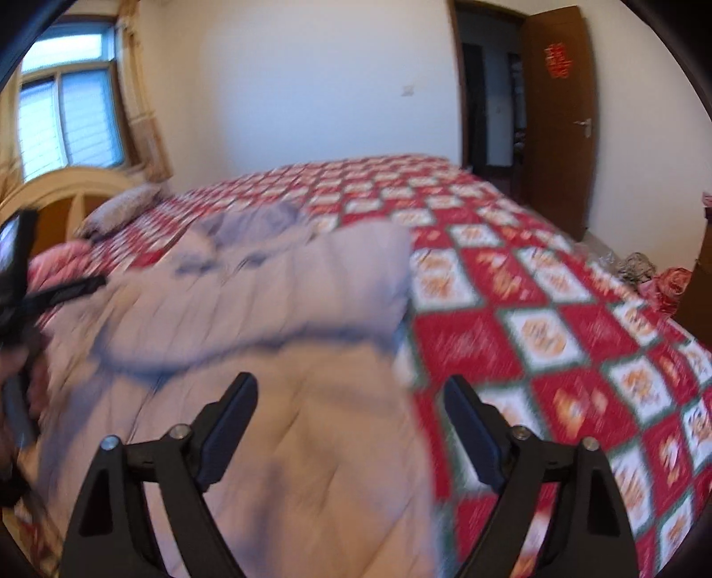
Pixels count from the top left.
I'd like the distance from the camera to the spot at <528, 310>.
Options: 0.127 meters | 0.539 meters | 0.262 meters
0.262 meters
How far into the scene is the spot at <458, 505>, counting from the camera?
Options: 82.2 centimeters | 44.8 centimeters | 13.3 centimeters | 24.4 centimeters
13.3 centimeters
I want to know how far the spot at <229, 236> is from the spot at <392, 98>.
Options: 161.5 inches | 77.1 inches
77.1 inches
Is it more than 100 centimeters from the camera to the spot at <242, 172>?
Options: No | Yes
Yes
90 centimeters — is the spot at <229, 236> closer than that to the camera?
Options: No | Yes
Yes
